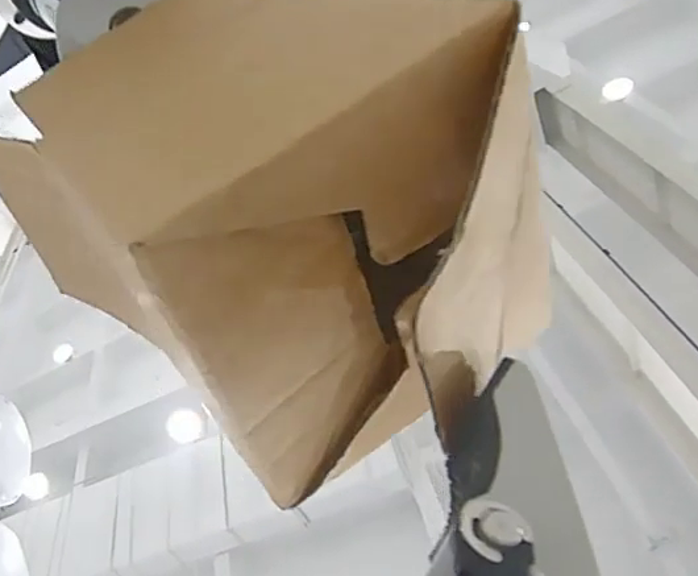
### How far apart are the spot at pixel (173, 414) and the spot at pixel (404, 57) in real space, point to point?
6.6 metres

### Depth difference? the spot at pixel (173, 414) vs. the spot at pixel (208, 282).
6.2 metres

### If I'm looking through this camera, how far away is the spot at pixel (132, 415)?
6.3 metres

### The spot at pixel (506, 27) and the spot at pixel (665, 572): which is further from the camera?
the spot at pixel (665, 572)

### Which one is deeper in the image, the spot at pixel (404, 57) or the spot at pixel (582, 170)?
the spot at pixel (582, 170)

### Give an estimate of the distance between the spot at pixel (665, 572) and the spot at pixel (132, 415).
4.7 metres

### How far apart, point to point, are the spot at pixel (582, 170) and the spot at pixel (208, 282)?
6.9 metres

